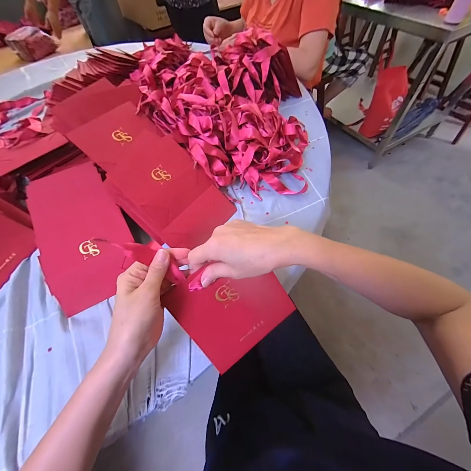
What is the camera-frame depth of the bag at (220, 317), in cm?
29.5
